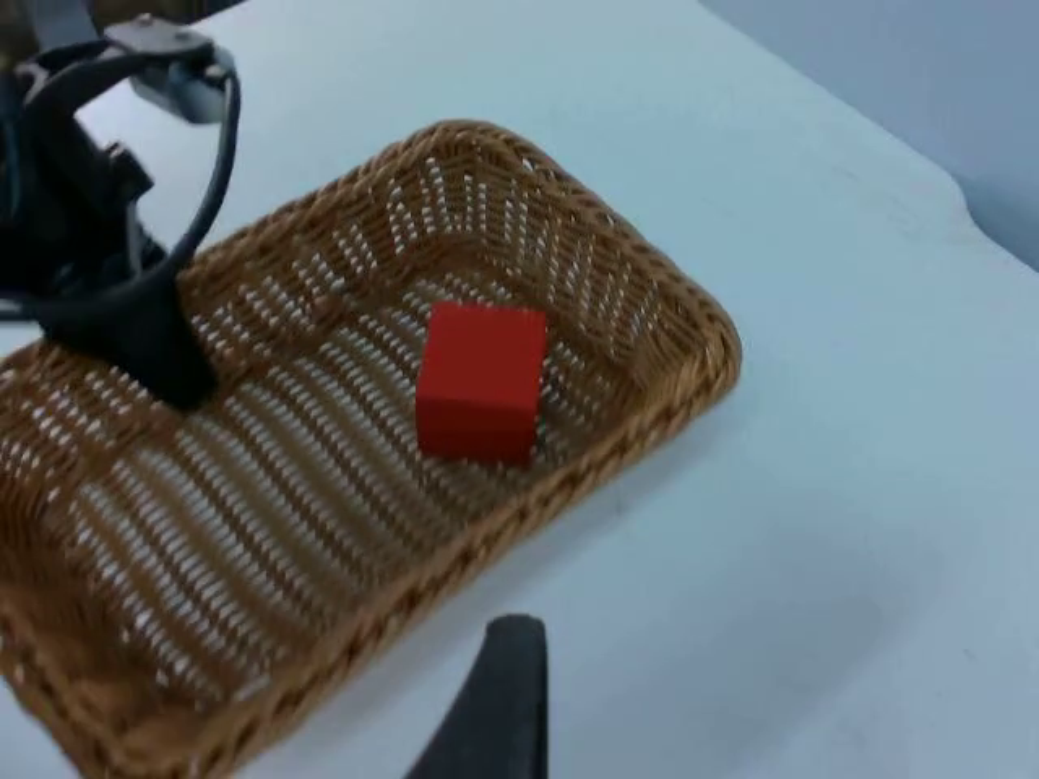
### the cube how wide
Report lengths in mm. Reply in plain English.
Maybe 62 millimeters.

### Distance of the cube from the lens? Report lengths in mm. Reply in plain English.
497 millimeters from the camera.

